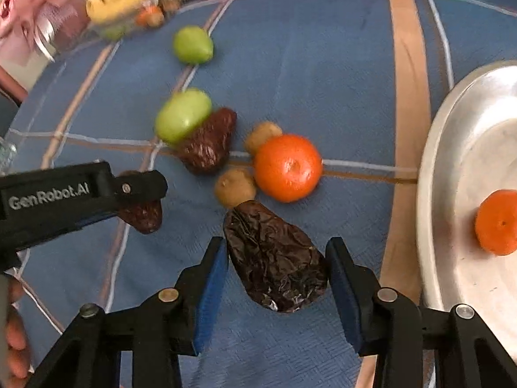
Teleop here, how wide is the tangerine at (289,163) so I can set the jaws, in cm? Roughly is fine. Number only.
4
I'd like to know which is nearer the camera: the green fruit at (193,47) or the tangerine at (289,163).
tangerine
